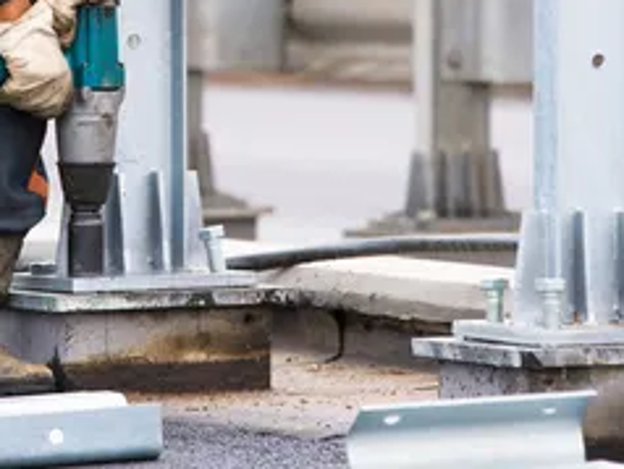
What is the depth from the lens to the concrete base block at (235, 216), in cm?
1796.6
